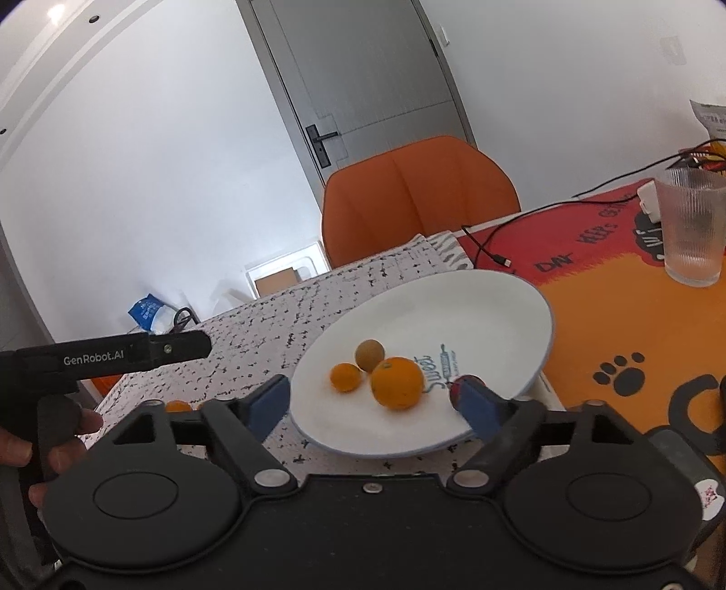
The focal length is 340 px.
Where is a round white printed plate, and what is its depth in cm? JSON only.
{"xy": [485, 324], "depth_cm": 27.1}
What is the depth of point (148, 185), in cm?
158.6
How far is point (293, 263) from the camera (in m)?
1.811
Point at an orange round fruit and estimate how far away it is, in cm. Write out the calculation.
Pixel: (397, 380)
Edge pixels: (370, 383), (424, 383)
Span in pixels = 424 − 370 = 54 px
Physical span ≈ 3.8 cm
Distance from the camera = focal length × physical span / span in pixels = 340 × 3.8 / 54 = 23.9 cm
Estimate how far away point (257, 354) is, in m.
0.402
